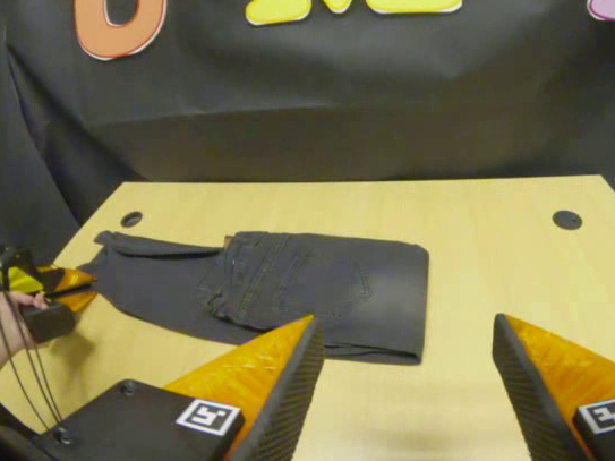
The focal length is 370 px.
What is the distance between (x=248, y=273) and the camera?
0.511 meters

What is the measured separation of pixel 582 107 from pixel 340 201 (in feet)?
1.656

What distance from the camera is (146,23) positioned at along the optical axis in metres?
0.538

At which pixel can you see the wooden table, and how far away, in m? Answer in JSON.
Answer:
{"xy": [473, 258], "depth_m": 0.499}

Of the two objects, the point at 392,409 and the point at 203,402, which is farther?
the point at 392,409

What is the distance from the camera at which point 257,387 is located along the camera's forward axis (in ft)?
0.355

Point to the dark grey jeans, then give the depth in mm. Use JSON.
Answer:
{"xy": [315, 289], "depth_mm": 471}

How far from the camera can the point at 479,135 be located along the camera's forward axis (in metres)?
0.574

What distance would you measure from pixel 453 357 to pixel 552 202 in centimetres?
39.6

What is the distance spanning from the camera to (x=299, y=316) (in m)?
0.447

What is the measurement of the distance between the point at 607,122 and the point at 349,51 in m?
0.520

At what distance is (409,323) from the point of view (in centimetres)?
41.6

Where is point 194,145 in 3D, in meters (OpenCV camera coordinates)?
(-0.247, -0.189, 0.726)

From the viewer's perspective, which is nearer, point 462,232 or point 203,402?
point 203,402

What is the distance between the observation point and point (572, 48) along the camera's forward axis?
0.400 m

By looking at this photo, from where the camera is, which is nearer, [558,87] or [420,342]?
[420,342]

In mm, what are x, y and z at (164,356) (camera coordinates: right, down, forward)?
(-213, 204, 462)

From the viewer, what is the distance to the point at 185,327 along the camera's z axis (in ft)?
1.609

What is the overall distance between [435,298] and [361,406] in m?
0.194
